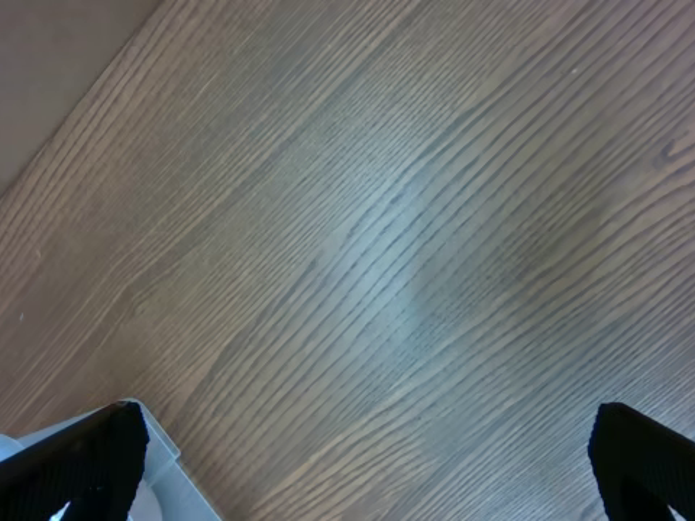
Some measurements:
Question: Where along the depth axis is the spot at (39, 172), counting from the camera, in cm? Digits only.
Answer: 44.5

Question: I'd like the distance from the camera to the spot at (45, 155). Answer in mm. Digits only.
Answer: 442

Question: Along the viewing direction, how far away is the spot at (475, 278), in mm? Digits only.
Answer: 361

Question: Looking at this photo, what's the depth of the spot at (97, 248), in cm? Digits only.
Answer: 43.6

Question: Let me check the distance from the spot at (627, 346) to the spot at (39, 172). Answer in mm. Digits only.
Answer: 527

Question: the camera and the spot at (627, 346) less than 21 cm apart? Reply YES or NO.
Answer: NO

